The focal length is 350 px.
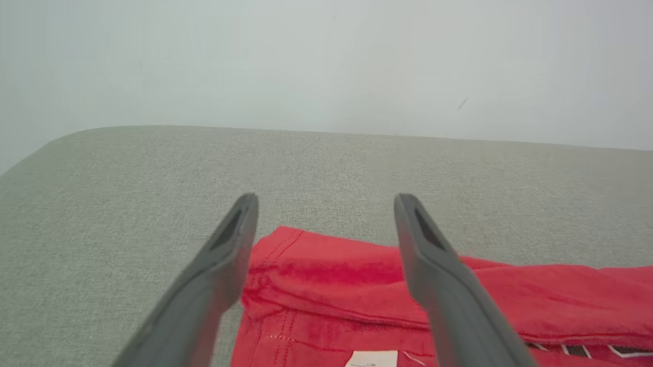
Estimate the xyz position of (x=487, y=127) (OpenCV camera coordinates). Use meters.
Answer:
(0.320, -0.112, 0.685)

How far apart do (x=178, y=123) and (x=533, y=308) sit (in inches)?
23.62

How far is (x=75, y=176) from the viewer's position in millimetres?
333

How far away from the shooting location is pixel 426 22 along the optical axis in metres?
0.57

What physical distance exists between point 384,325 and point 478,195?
196 mm

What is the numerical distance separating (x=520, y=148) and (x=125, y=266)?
48.8 centimetres

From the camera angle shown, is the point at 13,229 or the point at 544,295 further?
the point at 13,229

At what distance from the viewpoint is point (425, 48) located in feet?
1.94

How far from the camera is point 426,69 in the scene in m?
0.61

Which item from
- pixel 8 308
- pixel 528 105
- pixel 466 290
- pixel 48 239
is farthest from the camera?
pixel 528 105

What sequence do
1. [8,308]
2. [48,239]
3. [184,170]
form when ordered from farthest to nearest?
[184,170] → [48,239] → [8,308]

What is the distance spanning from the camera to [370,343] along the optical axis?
7.77 inches

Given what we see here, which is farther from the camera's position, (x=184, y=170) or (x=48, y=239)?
(x=184, y=170)

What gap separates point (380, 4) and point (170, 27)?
13.44 inches

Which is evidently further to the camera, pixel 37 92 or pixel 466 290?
pixel 37 92

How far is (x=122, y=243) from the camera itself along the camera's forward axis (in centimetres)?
25.8

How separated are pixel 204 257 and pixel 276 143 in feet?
1.13

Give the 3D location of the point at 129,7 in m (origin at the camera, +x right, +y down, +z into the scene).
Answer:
(-0.312, -0.278, 0.514)

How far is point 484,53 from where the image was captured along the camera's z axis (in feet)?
1.98

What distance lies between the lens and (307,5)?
1.759ft

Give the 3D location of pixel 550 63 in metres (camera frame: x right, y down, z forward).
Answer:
(0.415, -0.223, 0.625)

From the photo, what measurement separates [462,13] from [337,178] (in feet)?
1.36

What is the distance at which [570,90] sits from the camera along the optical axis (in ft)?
2.16
